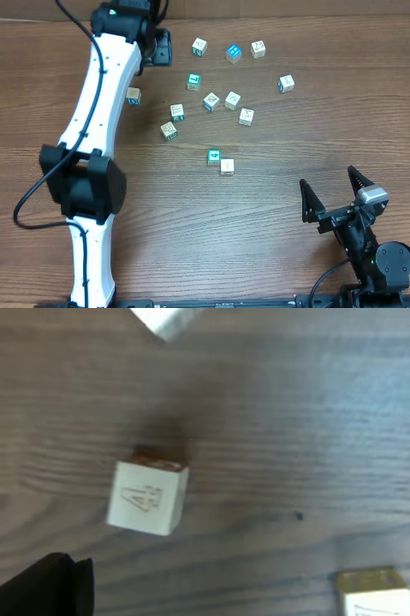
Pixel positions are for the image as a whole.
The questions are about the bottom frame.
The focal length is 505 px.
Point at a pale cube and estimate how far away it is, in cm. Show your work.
Location: (147, 497)
Endpoints: (112, 490), (182, 502)
Span in the image = √((182 - 112)² + (502 - 490)²) = 71 px
True span ≈ 3.3 cm
Distance from the camera = focal length × true span / span in the image = 505 × 3.3 / 71 = 23.5 cm
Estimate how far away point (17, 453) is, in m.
0.27
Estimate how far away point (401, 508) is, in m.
0.26
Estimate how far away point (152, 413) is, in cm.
26.4
